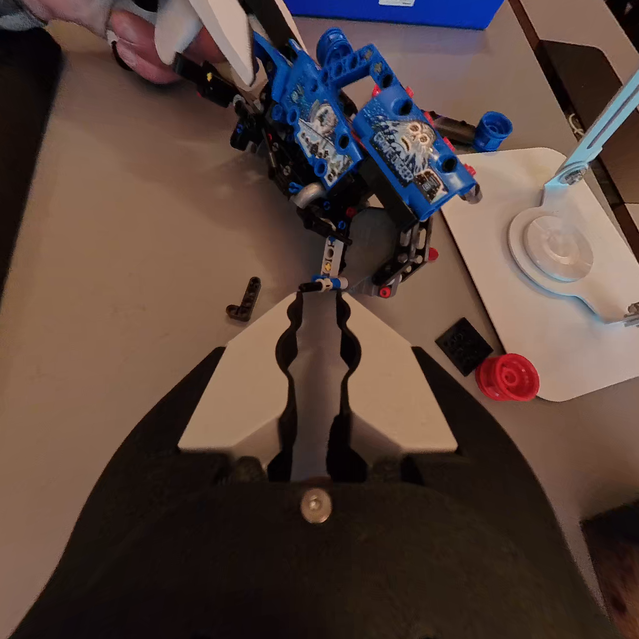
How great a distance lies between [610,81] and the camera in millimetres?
340

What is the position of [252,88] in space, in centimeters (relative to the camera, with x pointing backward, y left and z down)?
(-22.8, 5.7, -19.7)

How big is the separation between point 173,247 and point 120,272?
0.123 ft

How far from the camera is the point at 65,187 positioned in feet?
0.634

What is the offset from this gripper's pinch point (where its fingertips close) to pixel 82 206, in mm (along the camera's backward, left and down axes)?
(-38, 170, -66)

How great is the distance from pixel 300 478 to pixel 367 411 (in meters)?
0.114

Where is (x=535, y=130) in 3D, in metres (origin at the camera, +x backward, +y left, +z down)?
(-0.289, -0.233, -0.203)

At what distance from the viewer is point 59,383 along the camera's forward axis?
156mm

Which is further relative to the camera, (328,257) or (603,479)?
(603,479)

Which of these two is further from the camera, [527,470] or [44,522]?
[44,522]

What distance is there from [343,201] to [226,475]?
0.139 m

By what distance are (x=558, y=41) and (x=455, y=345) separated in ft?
1.528

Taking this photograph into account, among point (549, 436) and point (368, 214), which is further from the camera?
point (549, 436)

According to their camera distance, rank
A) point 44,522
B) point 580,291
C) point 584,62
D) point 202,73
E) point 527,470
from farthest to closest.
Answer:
point 584,62 → point 580,291 → point 202,73 → point 44,522 → point 527,470

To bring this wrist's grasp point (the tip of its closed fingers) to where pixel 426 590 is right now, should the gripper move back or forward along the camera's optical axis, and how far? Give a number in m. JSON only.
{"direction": "back", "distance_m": 0.112}

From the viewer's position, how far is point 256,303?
188mm

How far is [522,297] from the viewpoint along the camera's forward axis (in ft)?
0.708

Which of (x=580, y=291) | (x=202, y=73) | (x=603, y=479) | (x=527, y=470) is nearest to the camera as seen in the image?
(x=527, y=470)

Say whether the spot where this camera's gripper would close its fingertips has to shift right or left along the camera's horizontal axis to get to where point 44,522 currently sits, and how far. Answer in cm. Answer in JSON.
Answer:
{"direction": "left", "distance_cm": 14.0}

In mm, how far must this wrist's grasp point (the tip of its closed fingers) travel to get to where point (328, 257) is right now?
25

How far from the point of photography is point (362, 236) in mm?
150

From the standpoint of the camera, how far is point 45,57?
0.213 meters

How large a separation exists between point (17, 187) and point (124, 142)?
0.077 m

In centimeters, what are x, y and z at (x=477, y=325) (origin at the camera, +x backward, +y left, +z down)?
(-20.6, -12.2, 0.4)

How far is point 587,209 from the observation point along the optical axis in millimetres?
255

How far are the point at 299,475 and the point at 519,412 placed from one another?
0.158 meters

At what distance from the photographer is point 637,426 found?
19.8 cm
